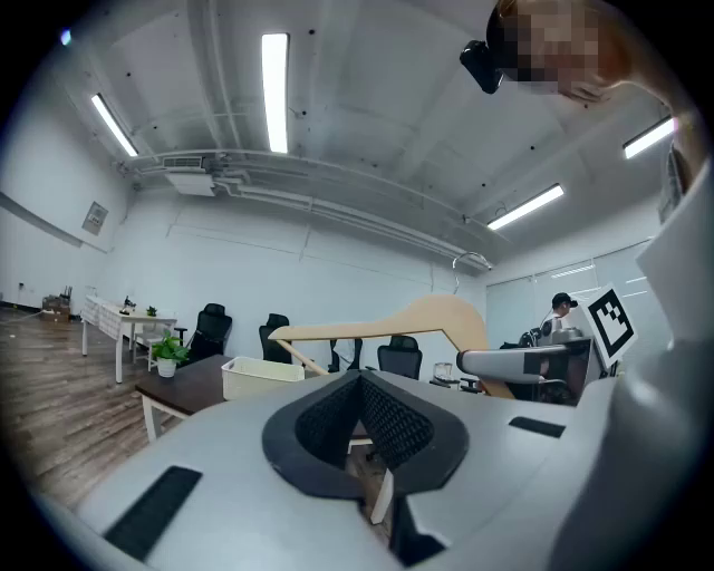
<question>depth from camera for point (447, 160)
Give it in centimetres. Tell me briefly.</question>
<answer>Looks like 216 centimetres.</answer>
<question>depth from camera for point (229, 398)
Give it in centimetres. Tell me briefly.</question>
<answer>Looks like 55 centimetres.</answer>
<question>depth from camera for point (349, 134)
Give it in centimetres. Tell me briefly.</question>
<answer>Looks like 207 centimetres.</answer>
<question>depth from camera for point (438, 191)
Give it in centimetres. Tell me briefly.</question>
<answer>Looks like 282 centimetres.</answer>
<question>depth from camera for point (357, 361)
Give it in centimetres. Tell me briefly.</question>
<answer>Looks like 239 centimetres.</answer>
<question>depth from camera for point (280, 194)
Give it in centimetres. Tell me briefly.</question>
<answer>Looks like 214 centimetres.</answer>
<question>Depth to point (340, 142), please. Give it in centimetres. Tell me briefly.</question>
<answer>Roughly 221 centimetres from the viewpoint.</answer>
